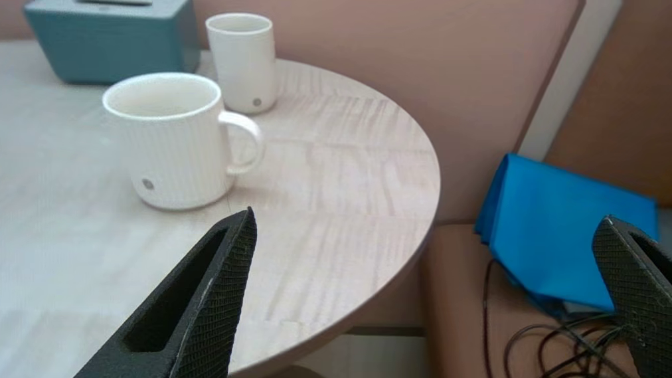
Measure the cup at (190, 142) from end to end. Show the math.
Real span ≈ 12.1 cm
Edge pixels: (166, 73), (211, 201)
Span in pixels = sqrt((211 - 166)^2 + (201 - 73)^2) = 136 px
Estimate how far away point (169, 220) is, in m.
0.383
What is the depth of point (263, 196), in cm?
41.6
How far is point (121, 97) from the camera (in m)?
0.364
